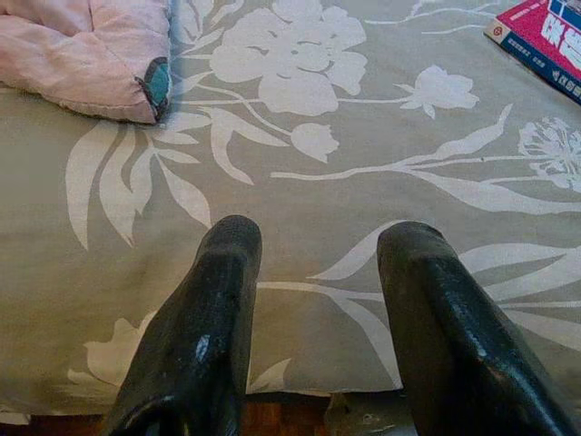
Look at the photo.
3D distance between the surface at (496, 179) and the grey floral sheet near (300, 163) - 12.1 cm
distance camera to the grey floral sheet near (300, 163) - 21.9 cm
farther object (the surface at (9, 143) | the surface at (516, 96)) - the surface at (516, 96)
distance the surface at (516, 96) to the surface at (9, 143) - 32.3 cm
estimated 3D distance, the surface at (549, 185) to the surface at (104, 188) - 26.3 cm
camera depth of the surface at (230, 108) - 23.1 cm
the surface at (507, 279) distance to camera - 20.6 cm
